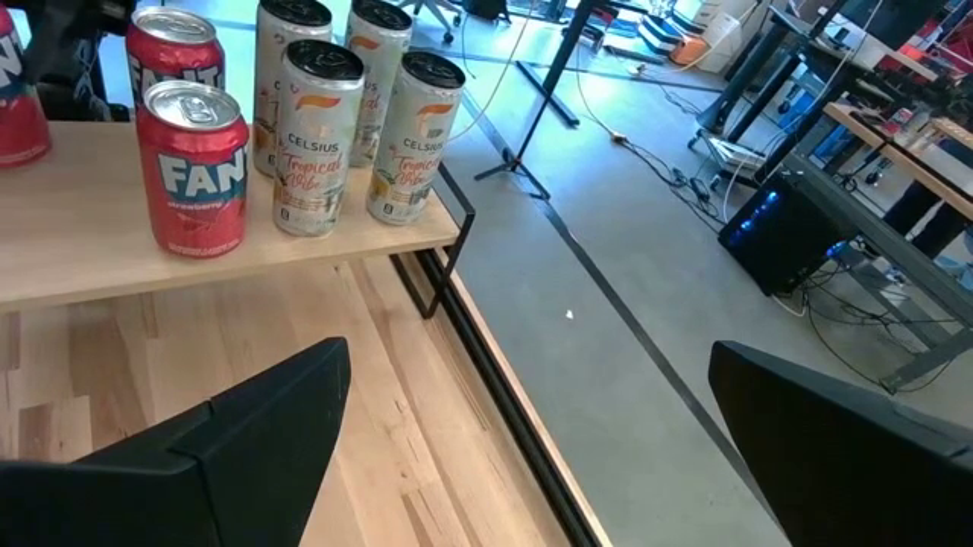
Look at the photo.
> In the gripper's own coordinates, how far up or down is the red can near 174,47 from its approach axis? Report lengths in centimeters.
up 8.6
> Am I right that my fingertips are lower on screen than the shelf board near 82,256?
yes
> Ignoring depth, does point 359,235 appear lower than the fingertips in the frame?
no
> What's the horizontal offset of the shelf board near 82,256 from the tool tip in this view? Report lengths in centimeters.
left 30.8
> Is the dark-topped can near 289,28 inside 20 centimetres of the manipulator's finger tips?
no
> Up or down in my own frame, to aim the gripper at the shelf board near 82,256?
down
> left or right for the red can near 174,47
left
